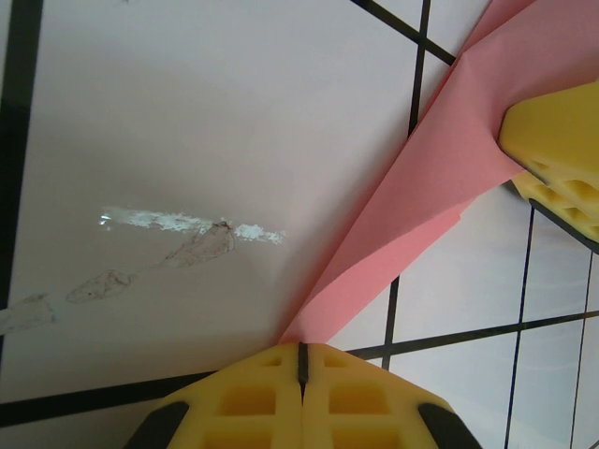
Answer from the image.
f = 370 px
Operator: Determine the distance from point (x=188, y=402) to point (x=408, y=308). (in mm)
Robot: roughly 81mm
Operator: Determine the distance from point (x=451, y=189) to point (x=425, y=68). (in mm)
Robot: roughly 41mm
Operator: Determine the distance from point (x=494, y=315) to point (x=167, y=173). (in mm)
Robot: roughly 151mm
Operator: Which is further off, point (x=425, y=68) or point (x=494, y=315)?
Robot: point (x=494, y=315)
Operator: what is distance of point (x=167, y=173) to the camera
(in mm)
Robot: roughly 73mm
